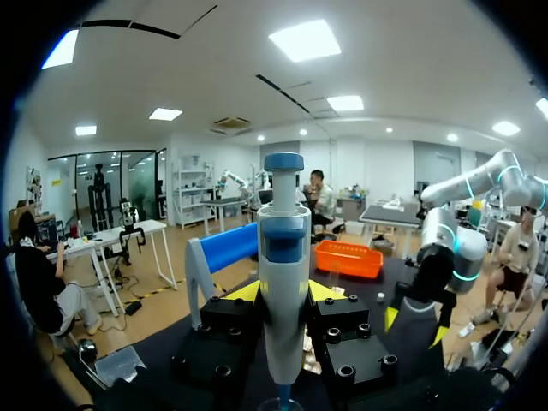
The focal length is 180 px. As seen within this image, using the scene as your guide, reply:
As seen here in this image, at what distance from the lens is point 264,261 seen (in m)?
0.075

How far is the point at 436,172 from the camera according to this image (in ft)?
12.614

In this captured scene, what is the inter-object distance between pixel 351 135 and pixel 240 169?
379.0 cm

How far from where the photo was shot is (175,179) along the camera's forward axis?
13.921ft

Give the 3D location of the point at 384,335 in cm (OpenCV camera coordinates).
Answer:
(26.8, 31.7, 34.0)

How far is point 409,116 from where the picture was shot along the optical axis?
2675mm

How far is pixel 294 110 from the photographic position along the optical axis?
3.393 meters

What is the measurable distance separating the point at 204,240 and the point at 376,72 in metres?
2.651

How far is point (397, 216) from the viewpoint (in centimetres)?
192.1

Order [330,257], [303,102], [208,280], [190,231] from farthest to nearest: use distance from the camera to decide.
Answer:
[190,231] → [303,102] → [330,257] → [208,280]

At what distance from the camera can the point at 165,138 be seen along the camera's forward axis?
422.6cm

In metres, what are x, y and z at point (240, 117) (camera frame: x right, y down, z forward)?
(-0.963, -2.203, 3.671)

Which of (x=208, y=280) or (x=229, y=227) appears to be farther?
(x=229, y=227)

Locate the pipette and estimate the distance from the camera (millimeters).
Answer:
(284,283), 73 millimeters

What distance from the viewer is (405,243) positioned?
5.596 ft

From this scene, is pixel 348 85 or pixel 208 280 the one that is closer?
pixel 208 280

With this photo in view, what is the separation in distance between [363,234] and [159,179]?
20.206 feet

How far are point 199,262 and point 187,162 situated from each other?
16.260 feet
